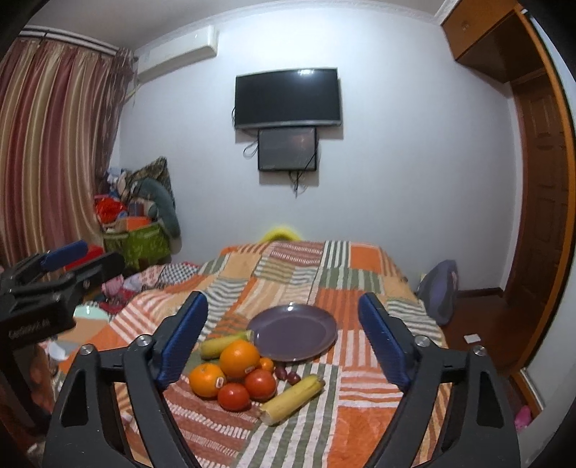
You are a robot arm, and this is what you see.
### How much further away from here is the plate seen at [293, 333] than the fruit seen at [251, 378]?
16 cm

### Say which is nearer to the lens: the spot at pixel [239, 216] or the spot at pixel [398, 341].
The spot at pixel [398, 341]

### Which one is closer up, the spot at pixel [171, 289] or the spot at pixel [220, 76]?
The spot at pixel [171, 289]

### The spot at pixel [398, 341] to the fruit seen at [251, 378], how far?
28 cm

